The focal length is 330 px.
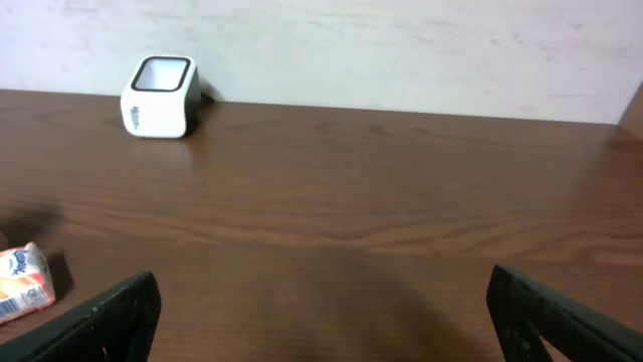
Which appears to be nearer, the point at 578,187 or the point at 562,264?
the point at 562,264

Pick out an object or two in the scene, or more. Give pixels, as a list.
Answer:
- dark window (162,74)

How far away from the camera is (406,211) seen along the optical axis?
14.13 inches

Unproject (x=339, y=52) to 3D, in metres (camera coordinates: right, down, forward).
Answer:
(0.033, -0.206, 0.529)

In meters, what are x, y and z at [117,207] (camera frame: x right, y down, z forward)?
(-0.215, 0.030, 0.346)

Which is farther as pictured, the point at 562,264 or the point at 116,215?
the point at 116,215

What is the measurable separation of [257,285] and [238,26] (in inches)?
16.33

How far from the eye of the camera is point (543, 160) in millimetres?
463

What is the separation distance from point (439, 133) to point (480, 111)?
12.0 cm

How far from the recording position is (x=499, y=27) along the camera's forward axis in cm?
49.8

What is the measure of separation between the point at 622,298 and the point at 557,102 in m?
0.397

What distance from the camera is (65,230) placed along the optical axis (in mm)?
316

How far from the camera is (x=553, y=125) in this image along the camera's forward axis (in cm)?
56.5

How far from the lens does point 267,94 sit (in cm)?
57.3

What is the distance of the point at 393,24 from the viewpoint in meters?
0.502

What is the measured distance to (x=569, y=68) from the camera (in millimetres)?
528

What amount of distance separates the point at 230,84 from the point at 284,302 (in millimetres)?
422

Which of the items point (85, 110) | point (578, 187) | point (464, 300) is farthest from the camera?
point (85, 110)
